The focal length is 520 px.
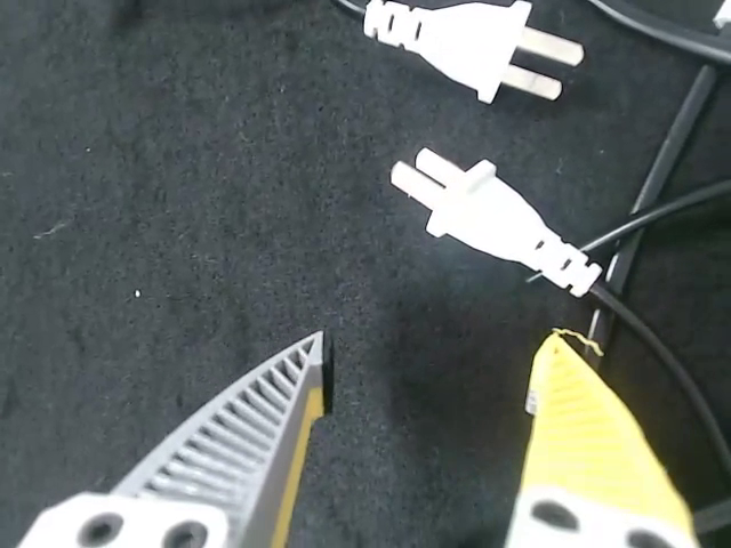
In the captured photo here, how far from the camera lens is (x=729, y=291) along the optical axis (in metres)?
0.119

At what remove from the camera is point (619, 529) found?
0.076 meters

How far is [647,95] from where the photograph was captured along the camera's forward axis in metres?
0.130

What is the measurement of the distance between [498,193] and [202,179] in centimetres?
9.7

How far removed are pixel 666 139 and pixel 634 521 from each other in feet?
0.300

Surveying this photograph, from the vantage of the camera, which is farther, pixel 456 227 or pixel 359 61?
pixel 359 61

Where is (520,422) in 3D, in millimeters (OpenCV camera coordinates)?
(42, 39, 130)

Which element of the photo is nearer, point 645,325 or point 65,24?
point 645,325

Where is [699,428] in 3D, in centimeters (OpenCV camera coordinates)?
(7.9, 3.7, 11.8)

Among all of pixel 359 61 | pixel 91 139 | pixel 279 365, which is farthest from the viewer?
pixel 91 139

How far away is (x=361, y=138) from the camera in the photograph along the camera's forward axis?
0.506 feet

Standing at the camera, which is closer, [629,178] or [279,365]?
[279,365]

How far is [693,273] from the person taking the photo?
0.401 ft

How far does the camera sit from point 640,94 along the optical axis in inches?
5.16

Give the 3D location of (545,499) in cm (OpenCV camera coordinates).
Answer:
(3.0, 3.7, 8.3)

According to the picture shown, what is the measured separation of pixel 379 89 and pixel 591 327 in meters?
0.088

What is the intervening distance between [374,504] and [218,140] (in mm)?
120

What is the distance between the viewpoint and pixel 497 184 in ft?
0.404

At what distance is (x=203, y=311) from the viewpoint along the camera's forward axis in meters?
0.165

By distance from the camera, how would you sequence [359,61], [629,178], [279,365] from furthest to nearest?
[359,61] → [629,178] → [279,365]

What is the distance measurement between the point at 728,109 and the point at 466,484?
112 millimetres

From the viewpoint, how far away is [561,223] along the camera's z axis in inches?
5.24

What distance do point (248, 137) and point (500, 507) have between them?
129 millimetres
